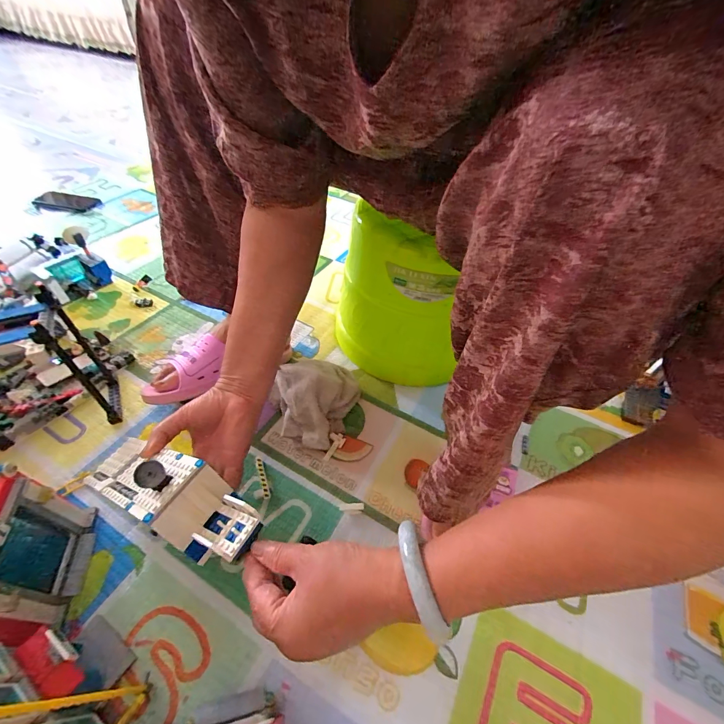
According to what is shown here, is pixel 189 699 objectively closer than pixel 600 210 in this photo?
No

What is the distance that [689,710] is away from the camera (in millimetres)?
341

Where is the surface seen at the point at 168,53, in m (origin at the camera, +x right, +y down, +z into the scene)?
(-0.199, -0.316, 0.351)

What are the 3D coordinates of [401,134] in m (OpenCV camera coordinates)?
(0.023, -0.130, 0.195)

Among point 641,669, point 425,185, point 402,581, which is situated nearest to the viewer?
point 402,581

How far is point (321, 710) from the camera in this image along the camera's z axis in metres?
0.329

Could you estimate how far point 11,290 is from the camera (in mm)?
617

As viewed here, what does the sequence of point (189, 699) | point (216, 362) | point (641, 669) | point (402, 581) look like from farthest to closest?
1. point (216, 362)
2. point (641, 669)
3. point (189, 699)
4. point (402, 581)

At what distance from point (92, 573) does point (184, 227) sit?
1.429 feet

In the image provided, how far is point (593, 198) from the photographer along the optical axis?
0.433 ft

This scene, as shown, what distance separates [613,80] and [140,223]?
3.543 feet

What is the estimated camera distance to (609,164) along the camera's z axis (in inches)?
4.90

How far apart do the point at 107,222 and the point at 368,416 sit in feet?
2.951

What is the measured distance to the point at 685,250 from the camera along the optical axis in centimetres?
13.4

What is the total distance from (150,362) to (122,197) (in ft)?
2.299

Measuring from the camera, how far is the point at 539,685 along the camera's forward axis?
0.349 meters

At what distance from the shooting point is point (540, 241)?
0.154 meters

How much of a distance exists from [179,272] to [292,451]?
31.1 centimetres

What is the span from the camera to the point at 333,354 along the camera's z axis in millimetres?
649

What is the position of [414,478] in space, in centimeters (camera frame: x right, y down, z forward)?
(7.5, 16.7, 49.2)

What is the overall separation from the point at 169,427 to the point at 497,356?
349mm

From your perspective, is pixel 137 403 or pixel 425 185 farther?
pixel 137 403

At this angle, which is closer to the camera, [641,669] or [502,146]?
[502,146]
